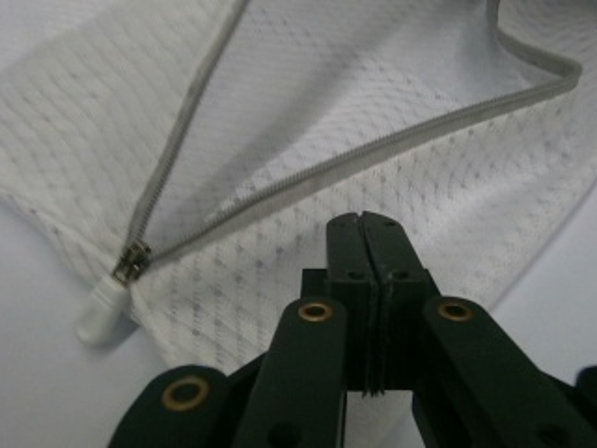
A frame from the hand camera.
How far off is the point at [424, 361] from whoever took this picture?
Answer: ~0.071 metres
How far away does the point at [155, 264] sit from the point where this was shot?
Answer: ~0.106 metres
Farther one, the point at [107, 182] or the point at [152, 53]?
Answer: The point at [152, 53]
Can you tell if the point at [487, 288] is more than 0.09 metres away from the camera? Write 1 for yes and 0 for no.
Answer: 1
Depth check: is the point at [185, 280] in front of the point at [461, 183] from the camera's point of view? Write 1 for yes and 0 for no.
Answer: 1
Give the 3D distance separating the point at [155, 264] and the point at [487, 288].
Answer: ~0.095 metres
